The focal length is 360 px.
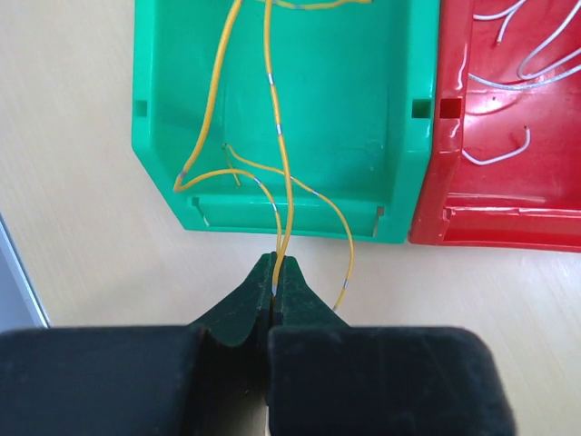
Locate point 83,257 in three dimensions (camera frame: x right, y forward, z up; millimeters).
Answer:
(-148, 249, -24)

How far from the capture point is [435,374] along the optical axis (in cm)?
3.1

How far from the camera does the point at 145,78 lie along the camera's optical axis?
147mm

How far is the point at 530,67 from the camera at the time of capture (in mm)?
186

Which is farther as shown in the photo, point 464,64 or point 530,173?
point 530,173

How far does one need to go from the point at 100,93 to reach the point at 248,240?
14.2 centimetres

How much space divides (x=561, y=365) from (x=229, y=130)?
0.767 ft

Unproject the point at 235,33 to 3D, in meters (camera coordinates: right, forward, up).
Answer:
(-0.035, 0.214, 0.116)

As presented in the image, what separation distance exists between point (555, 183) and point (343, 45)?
139 mm

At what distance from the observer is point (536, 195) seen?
0.19m

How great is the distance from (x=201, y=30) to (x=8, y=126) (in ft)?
0.58

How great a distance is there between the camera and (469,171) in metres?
0.20

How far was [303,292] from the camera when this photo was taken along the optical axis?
0.10m

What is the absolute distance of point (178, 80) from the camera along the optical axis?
163mm

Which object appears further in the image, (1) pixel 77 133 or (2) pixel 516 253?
(1) pixel 77 133

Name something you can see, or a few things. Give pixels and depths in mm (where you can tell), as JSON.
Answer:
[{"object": "red bin", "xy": [454, 183]}, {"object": "green bin", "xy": [364, 91], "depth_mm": 204}, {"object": "yellow wire", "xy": [274, 91]}]

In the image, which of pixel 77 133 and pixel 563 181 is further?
pixel 77 133

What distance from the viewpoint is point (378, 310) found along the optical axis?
21.2 centimetres
